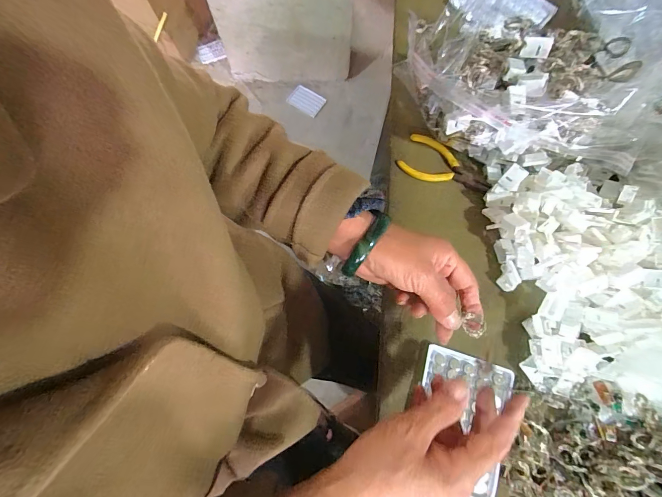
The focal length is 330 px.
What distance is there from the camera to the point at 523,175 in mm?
368

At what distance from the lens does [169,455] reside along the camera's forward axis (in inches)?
8.20

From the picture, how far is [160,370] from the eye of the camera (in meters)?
0.204

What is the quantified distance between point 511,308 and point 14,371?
0.411 m

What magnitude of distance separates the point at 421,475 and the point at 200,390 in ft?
0.527

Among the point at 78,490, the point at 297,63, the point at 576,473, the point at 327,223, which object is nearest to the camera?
the point at 78,490

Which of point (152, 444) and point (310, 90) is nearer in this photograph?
point (152, 444)

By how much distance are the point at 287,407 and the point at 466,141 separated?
1.232 feet

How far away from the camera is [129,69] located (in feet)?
0.549

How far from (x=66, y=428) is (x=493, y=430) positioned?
0.817 ft

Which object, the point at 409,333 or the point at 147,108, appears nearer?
the point at 147,108

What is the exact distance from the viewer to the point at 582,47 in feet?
1.128

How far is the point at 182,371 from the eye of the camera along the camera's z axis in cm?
21.6

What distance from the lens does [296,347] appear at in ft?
1.508

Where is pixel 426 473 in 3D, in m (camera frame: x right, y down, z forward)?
(0.064, 0.151, 0.224)

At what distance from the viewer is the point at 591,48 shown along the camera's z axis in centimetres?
33.9

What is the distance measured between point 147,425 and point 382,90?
4.429ft

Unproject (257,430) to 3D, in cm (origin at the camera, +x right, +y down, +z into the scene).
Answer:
(-8.2, 20.4, 37.4)

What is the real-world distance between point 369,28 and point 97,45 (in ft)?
4.593

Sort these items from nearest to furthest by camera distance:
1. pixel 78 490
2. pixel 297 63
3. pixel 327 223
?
pixel 78 490
pixel 327 223
pixel 297 63

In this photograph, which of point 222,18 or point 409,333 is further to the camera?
point 222,18

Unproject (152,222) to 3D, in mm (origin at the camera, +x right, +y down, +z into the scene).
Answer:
(-103, -15, 193)

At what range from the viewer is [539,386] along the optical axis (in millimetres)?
348
